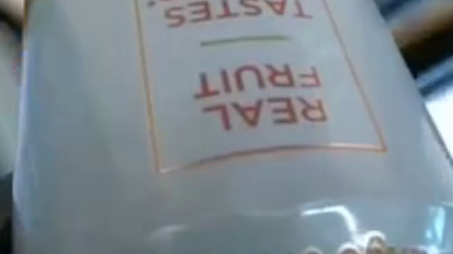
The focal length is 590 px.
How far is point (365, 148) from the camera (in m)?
0.070
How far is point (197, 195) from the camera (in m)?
0.065
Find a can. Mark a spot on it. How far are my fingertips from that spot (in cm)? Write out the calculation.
Where the fingertips would meet: pixel (261, 197), depth ≈ 10.9 cm
Can: pixel (249, 238), depth ≈ 6.2 cm
Forward = object depth - fingertip depth = 6.2 - 10.9 = -4.7 cm
Right of the fingertips ≈ -0.6 cm
Down from the fingertips ≈ -0.4 cm
Total distance = √(forward² + right² + down²) = √((-4.7)² + (-0.6)² + (-0.4)²) = 4.8 cm
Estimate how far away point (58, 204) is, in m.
0.071
